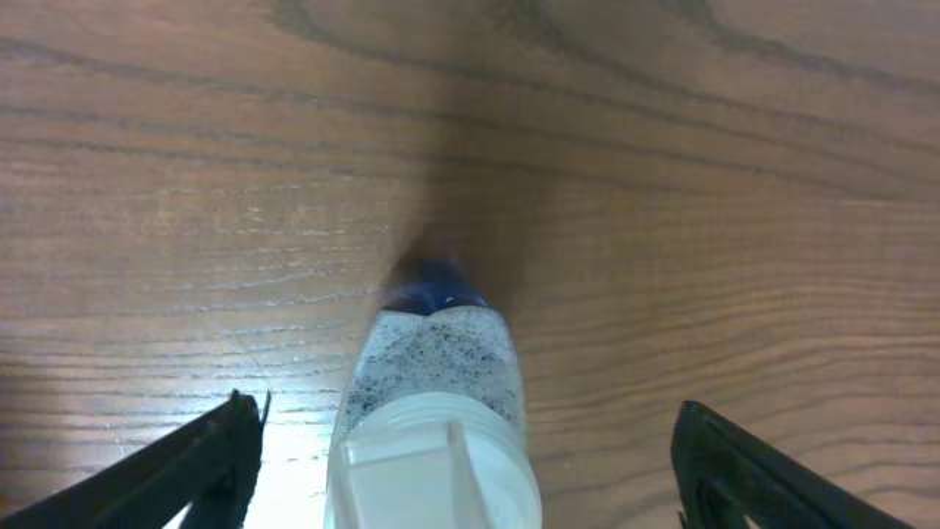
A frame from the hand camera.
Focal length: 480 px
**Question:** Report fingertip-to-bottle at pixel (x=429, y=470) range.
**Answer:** 1.1 cm

